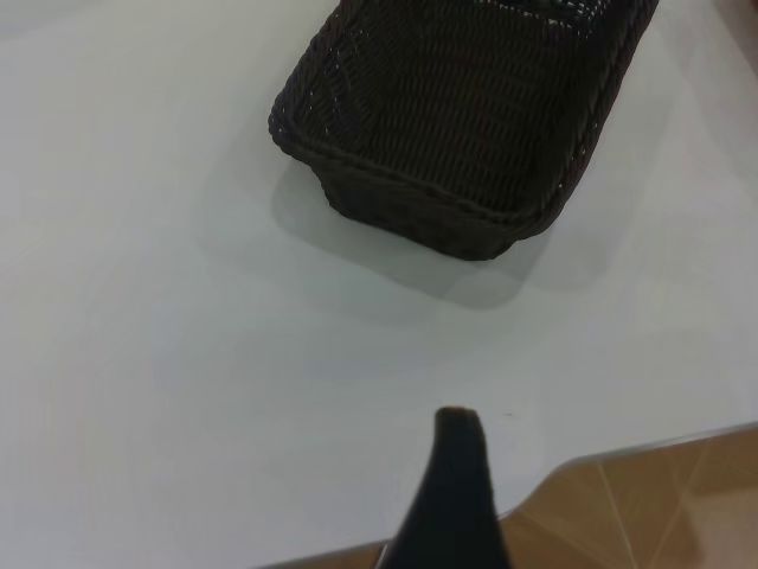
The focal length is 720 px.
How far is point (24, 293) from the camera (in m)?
0.530
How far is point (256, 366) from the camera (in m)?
0.503
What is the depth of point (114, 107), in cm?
60.9
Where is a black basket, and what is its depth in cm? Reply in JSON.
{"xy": [463, 117], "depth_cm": 58.9}
